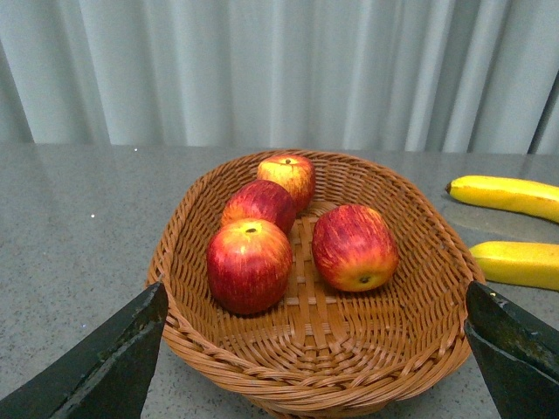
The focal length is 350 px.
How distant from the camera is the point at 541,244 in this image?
334 mm

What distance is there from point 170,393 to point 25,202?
0.385 m

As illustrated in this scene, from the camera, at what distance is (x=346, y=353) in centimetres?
24.6

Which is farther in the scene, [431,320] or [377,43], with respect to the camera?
[377,43]

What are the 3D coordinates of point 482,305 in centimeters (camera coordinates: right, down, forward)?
(5.3, 2.3, 9.0)

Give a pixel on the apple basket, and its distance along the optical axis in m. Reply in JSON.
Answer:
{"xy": [332, 384], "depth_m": 0.167}

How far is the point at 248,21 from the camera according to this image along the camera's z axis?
1.934 feet

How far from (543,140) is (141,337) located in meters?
0.790

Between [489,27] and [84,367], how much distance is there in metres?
0.701

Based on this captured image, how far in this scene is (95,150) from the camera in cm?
65.7

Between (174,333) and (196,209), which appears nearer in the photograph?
(174,333)

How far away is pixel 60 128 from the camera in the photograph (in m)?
0.673

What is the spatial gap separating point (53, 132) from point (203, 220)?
1.697 feet

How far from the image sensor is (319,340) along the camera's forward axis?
0.840 feet

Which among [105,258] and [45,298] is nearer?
[45,298]

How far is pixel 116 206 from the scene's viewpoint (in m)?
0.458

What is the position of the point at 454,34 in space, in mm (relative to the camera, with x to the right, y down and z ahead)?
(297, -306, 585)

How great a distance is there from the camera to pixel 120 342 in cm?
7.4
